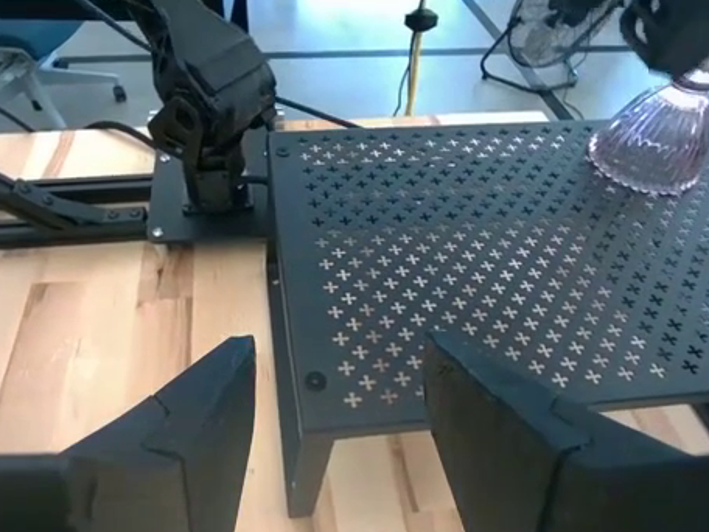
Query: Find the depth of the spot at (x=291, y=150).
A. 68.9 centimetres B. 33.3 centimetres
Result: B
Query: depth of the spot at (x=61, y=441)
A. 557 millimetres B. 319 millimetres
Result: B
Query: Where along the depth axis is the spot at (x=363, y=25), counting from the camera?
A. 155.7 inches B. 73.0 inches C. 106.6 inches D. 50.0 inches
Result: C
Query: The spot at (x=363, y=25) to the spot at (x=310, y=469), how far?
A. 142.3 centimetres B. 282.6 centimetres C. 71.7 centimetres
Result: B
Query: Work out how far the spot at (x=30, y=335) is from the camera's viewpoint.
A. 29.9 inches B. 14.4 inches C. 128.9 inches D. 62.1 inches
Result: B
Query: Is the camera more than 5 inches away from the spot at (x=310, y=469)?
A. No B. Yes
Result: B
